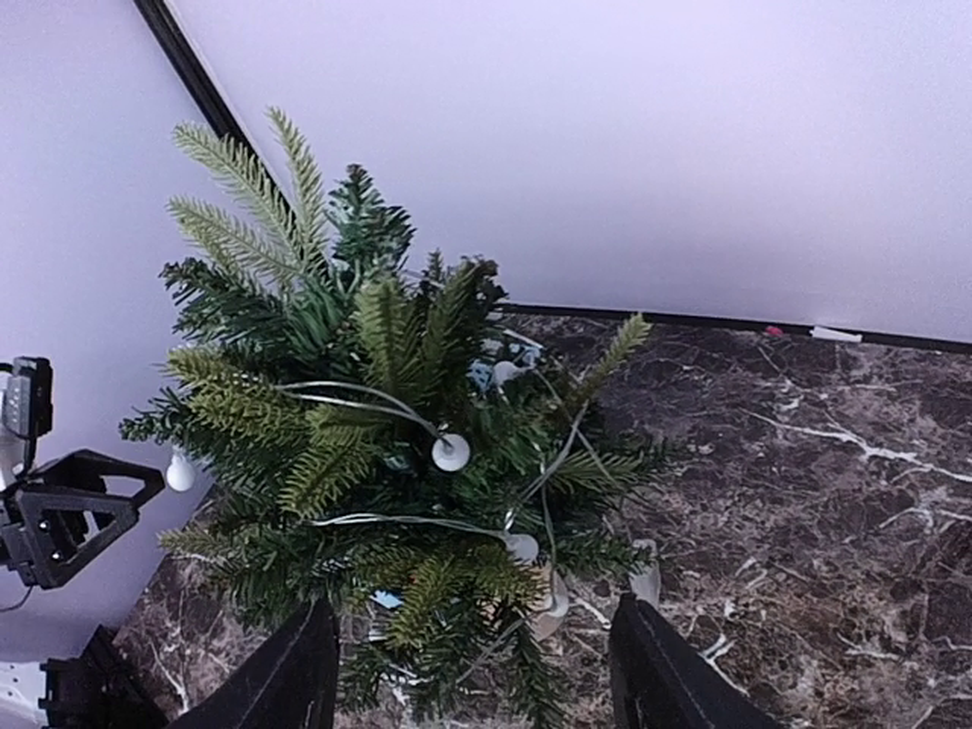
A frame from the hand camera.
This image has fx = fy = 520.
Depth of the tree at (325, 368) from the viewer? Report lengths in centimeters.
20.7
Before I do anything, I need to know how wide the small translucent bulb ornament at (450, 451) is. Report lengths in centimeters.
1.5
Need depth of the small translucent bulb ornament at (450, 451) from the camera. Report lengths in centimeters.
20.9
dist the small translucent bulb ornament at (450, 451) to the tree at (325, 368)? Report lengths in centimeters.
6.1
